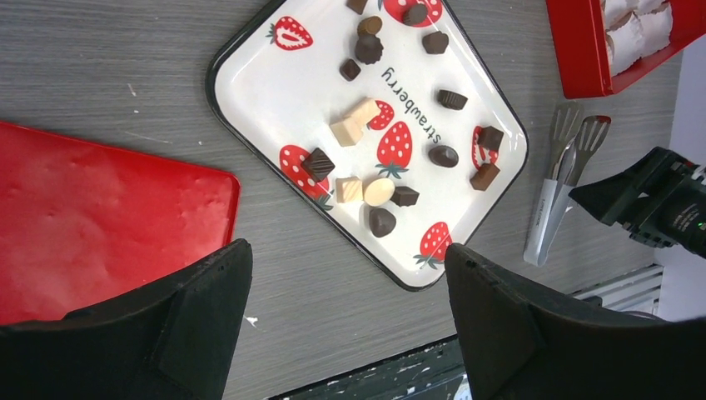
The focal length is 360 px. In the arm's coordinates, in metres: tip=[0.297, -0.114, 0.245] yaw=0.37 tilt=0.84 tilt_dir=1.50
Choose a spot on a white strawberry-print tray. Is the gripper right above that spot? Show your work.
White strawberry-print tray: pixel (280, 92)
Spot straight below the gripper: (249, 191)
Offset right in the picture ≈ 0.031 m
Offset up in the picture ≈ 0.095 m
Picture right, in the arm's axes = (cos(yaw), sin(yaw)) = (cos(0.37), sin(0.37)) = (0.932, 0.362)
Picture up, in the arm's axes = (-sin(yaw), cos(yaw)) = (-0.362, 0.932)
Move = offset right × picture right + offset up × picture up = 0.031 × (0.932, 0.362) + 0.095 × (-0.362, 0.932) = (-0.005, 0.100) m
New position = tip + move = (0.297, -0.114) + (-0.005, 0.100) = (0.292, -0.014) m
Length of the move = √((-0.005)² + 0.100²) = 0.100 m
Lined up (within 0.02 m)? 0.100 ≥ 0.02, so no
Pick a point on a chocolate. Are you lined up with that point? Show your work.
Chocolate: pixel (442, 154)
Spot straight below the gripper: (249, 191)
Offset right in the picture ≈ 0.215 m
Offset up in the picture ≈ 0.036 m
Picture right, in the arm's axes = (cos(yaw), sin(yaw)) = (cos(0.37), sin(0.37)) = (0.932, 0.362)
Picture up, in the arm's axes = (-sin(yaw), cos(yaw)) = (-0.362, 0.932)
Move = offset right × picture right + offset up × picture up = 0.215 × (0.932, 0.362) + 0.036 × (-0.362, 0.932) = (0.187, 0.111) m
New position = tip + move = (0.297, -0.114) + (0.187, 0.111) = (0.484, -0.003) m
Length of the move = √(0.187² + 0.111²) = 0.217 m
Lined up (within 0.02 m)? 0.217 ≥ 0.02, so no
